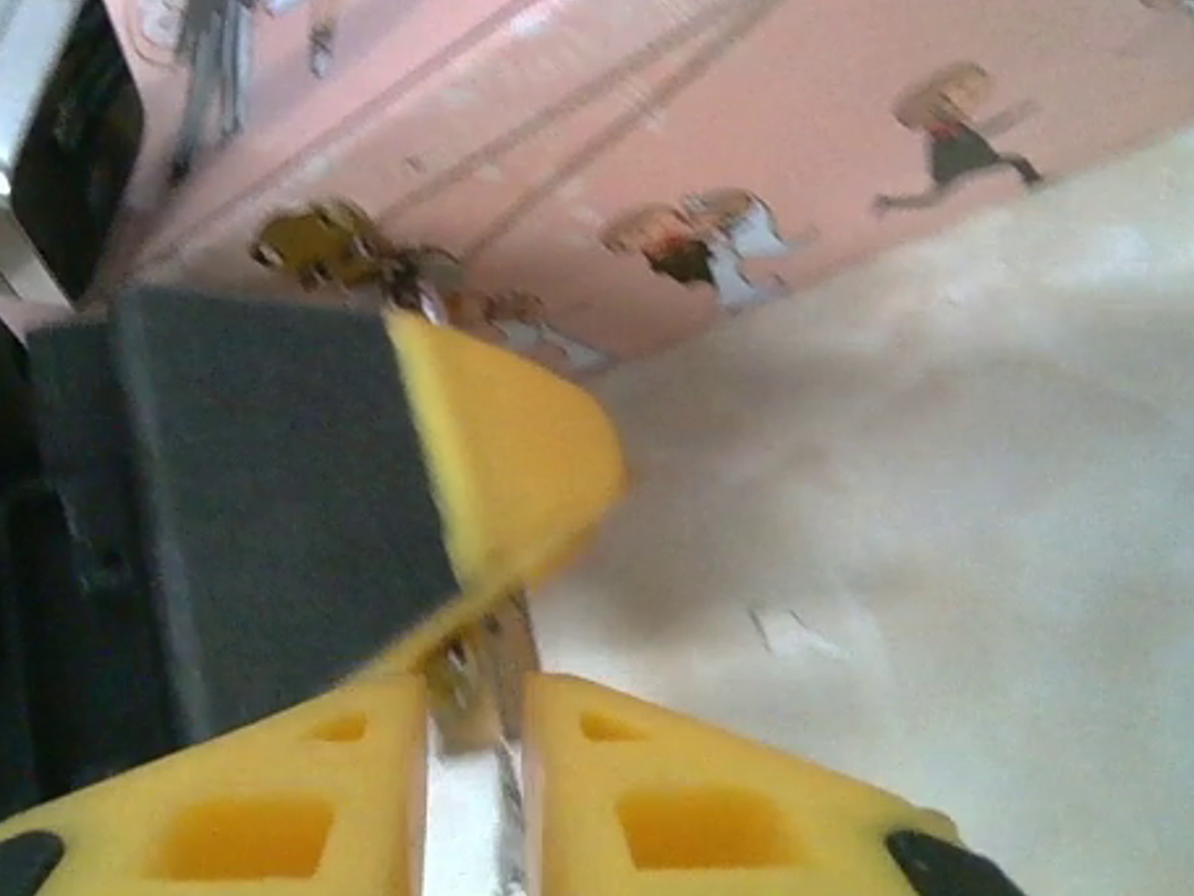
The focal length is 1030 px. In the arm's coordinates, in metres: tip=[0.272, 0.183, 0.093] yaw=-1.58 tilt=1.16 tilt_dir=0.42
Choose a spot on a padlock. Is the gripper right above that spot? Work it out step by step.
Padlock: at (462, 692)
Where the gripper would land: (879, 801)
Error right in the image ≈ -0.033 m
Error up in the image ≈ 0.012 m
Image right, in the arm's axes = (cos(yaw), sin(yaw)) = (cos(-1.58), sin(-1.58)) = (-0.009, -1.000)
Image up, in the arm's axes = (-sin(yaw), cos(yaw)) = (1.000, -0.009)
Move = error right × image right + error up × image up = -0.033 × (-0.009, -1.000) + 0.012 × (1.000, -0.009) = (0.012, 0.033) m
New position = tip + move = (0.272, 0.183) + (0.012, 0.033) = (0.284, 0.216) m
Length of the move = √(0.012² + 0.033²) = 0.035 m
Lined up (within 0.02 m)? 0.035 ≥ 0.02, so no
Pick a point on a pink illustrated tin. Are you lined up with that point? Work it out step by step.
Pink illustrated tin: at (758, 11)
Where the gripper would land: (879, 801)
Error right in the image ≈ 0.032 m (measured in the arm's xy plane; from this camera angle, the point appears left of the landing spot)
Error up in the image ≈ 0.082 m
Image right, in the arm's axes = (cos(yaw), sin(yaw)) = (cos(-1.58), sin(-1.58)) = (-0.009, -1.000)
Image up, in the arm's axes = (-sin(yaw), cos(yaw)) = (1.000, -0.009)
Move = error right × image right + error up × image up = 0.032 × (-0.009, -1.000) + 0.082 × (1.000, -0.009) = (0.082, -0.033) m
New position = tip + move = (0.272, 0.183) + (0.082, -0.033) = (0.354, 0.150) m
Length of the move = √(0.082² + (-0.033)²) = 0.088 m
Lined up (within 0.02 m)? 0.088 ≥ 0.02, so no
